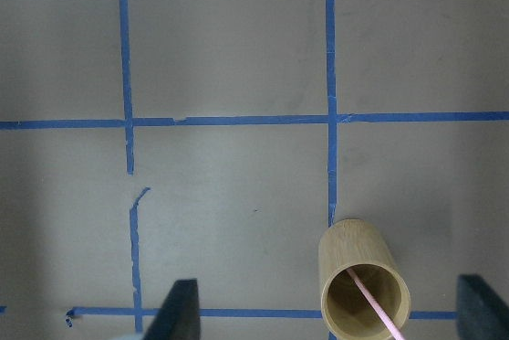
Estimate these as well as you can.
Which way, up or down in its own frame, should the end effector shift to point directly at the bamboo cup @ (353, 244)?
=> It's down in the gripper's frame.
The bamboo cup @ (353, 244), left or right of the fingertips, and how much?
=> It comes to 46 mm right.
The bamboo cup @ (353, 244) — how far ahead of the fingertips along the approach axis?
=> Roughly 252 mm ahead of the tips.
